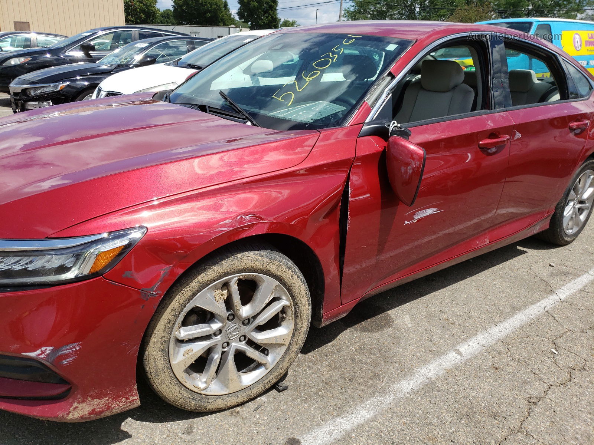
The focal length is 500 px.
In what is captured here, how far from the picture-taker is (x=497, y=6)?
125 feet

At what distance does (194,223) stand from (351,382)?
1.19m

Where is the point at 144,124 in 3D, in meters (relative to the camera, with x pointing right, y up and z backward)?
(-0.76, 0.49, -2.48)

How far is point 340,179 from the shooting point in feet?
7.30

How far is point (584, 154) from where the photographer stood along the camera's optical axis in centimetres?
372

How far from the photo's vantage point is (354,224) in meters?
2.31

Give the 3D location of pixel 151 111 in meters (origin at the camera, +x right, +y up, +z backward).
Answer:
(-0.81, 0.62, -2.78)

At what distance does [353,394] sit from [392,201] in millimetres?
935

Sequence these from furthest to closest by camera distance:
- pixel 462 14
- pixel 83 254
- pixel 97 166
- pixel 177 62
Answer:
pixel 462 14, pixel 177 62, pixel 97 166, pixel 83 254

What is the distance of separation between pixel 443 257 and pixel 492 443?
1.13 m

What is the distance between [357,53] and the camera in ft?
8.96

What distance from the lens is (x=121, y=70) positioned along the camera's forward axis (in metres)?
7.85

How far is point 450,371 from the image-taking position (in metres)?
2.58

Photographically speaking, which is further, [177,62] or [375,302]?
[177,62]

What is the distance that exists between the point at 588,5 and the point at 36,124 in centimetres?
4236

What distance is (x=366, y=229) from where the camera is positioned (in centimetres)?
238

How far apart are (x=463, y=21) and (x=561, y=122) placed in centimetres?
3609

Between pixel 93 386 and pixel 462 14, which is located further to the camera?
pixel 462 14

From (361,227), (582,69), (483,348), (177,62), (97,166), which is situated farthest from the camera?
(177,62)

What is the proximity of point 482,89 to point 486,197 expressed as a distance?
0.67m

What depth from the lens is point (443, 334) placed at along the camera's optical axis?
9.53 ft

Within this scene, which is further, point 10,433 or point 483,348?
point 483,348

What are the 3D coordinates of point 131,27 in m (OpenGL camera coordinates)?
(-3.58, 4.23, -10.82)
